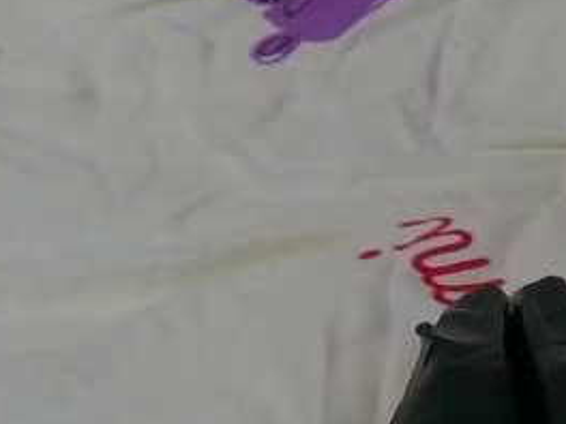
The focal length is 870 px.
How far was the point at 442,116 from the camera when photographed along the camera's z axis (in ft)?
1.08

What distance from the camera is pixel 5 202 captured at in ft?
1.19

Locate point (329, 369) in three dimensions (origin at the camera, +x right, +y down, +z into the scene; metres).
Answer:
(0.012, 0.040, 0.221)

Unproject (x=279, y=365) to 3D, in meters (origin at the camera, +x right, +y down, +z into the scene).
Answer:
(0.000, 0.040, 0.230)

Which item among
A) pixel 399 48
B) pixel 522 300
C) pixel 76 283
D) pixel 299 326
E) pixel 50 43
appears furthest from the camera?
pixel 50 43

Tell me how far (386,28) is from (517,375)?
312 mm

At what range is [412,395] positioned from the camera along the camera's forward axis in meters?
0.08

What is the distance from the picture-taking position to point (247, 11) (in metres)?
0.42

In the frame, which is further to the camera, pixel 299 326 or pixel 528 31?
pixel 528 31

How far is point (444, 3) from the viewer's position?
1.236 feet

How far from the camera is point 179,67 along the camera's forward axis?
1.316 ft

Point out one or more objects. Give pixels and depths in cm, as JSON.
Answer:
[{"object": "cloth", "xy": [378, 138], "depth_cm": 33.0}]

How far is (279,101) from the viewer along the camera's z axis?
364mm

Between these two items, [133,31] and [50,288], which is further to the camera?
[133,31]

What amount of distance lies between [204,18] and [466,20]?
0.13 m

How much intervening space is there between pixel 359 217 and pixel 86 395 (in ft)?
0.34

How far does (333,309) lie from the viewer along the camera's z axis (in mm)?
232

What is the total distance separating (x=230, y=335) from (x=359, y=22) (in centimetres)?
19.1
